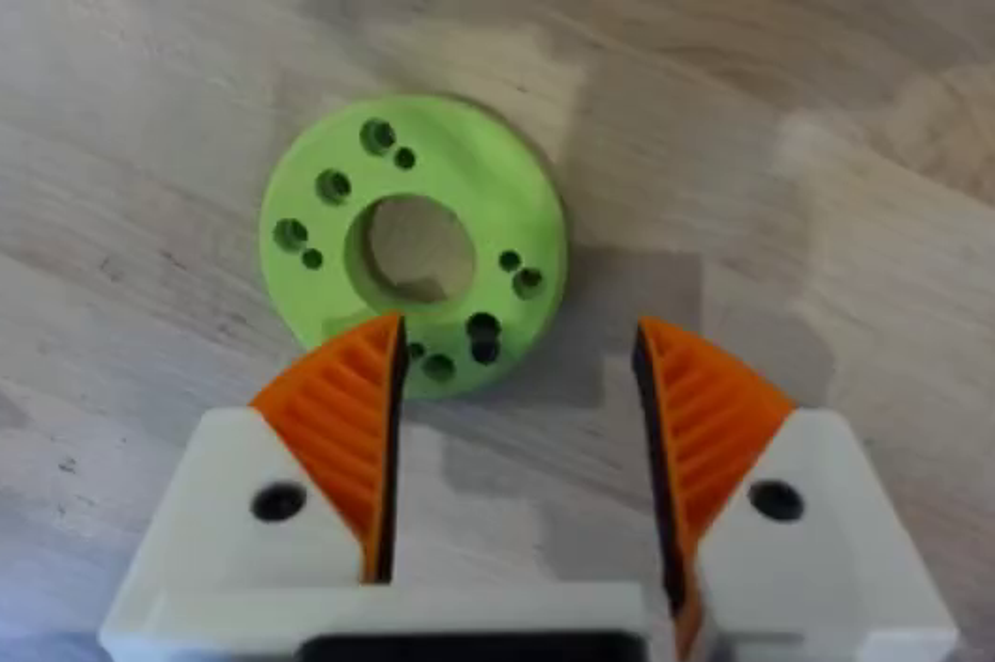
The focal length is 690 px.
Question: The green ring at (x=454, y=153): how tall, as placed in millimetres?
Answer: 22 millimetres.

